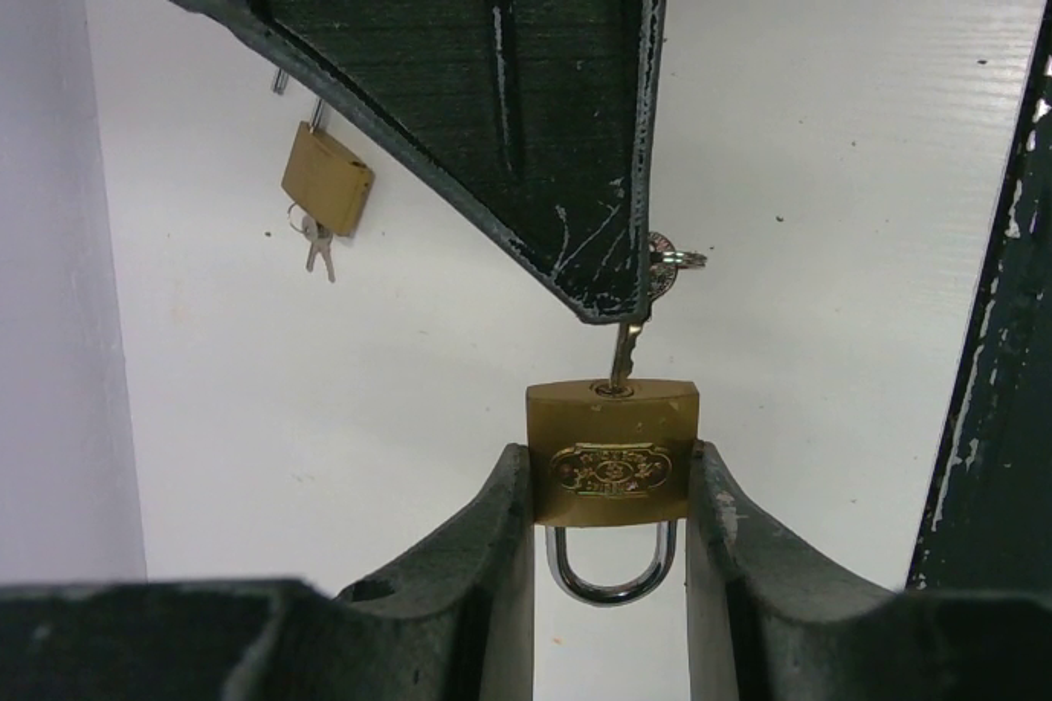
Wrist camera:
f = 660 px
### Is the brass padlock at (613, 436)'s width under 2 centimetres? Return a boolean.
False

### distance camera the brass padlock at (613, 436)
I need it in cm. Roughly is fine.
Approx. 14 centimetres.

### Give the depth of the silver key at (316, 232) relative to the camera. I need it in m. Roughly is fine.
Approx. 0.48 metres.

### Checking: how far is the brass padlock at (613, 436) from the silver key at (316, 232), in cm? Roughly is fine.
Approx. 42 centimetres.

